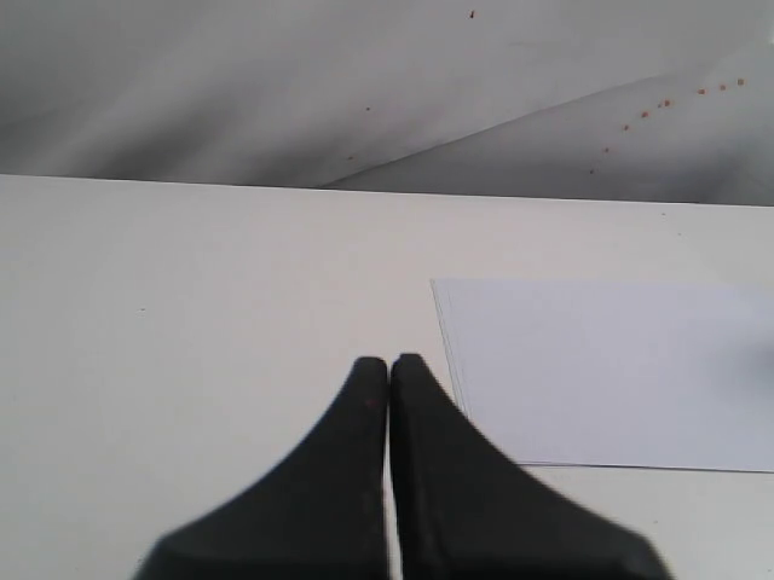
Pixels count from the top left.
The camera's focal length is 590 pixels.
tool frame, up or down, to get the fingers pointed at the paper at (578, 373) down
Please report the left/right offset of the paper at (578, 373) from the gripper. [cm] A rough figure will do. right 14
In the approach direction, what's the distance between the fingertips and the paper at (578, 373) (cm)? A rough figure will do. 28
